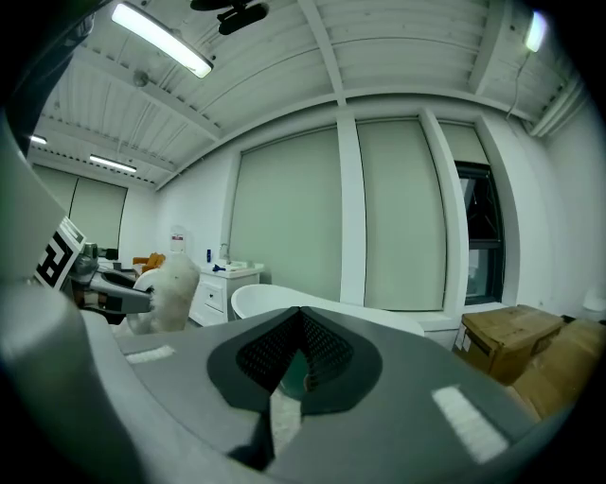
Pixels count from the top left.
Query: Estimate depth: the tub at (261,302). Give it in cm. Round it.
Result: about 105 cm
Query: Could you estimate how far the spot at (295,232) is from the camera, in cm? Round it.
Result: about 146 cm
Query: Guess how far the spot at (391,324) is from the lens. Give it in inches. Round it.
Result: about 33 in
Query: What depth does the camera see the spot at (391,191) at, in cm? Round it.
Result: about 116 cm
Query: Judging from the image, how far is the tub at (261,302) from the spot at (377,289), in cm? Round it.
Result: about 99 cm
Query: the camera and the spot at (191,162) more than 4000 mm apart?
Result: no
